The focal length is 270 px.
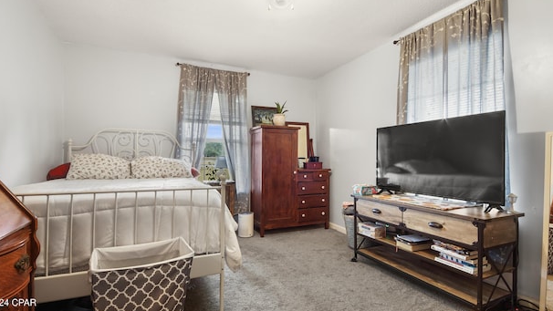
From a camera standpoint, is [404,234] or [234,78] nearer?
[404,234]

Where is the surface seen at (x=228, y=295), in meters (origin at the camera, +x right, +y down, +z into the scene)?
(-0.38, 1.11, 2.13)

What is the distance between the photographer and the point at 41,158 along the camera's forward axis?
9.31 feet

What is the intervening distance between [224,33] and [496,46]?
257 centimetres

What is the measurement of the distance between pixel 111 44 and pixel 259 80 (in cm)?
212

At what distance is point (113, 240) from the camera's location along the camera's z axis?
1664mm

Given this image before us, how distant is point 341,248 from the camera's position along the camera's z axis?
10.7ft

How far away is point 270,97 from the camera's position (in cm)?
453

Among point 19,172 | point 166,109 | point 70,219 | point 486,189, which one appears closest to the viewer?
point 70,219

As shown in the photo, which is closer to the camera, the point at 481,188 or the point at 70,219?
the point at 70,219

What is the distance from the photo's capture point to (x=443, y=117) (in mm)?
2517

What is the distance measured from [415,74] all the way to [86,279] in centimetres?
324

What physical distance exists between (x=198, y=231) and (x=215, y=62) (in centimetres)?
295

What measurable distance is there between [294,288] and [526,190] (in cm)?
191

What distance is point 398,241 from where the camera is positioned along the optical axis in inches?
94.7

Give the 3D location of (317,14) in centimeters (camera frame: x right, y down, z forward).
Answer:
(40, -139, 265)

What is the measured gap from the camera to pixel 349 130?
3.92m

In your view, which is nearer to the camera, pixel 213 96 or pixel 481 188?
pixel 481 188

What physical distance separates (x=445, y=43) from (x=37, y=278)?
3.53 m

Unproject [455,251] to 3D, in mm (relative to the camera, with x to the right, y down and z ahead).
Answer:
(1299, 694, 1978)

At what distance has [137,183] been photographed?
98.3 inches

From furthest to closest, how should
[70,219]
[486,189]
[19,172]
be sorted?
1. [19,172]
2. [486,189]
3. [70,219]

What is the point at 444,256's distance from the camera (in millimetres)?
2042
